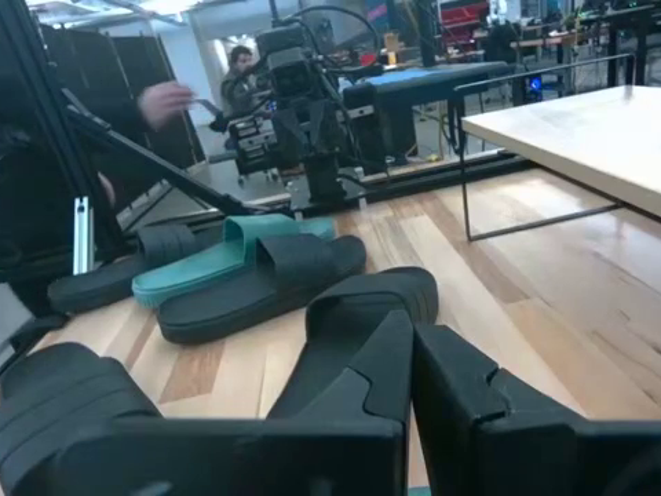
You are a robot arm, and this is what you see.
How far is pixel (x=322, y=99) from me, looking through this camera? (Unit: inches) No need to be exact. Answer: About 21 in.
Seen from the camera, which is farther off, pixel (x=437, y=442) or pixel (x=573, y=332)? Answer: Pixel (x=573, y=332).
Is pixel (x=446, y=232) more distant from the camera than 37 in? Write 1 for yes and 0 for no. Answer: 0
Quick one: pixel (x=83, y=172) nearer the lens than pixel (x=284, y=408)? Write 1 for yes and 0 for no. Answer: 0
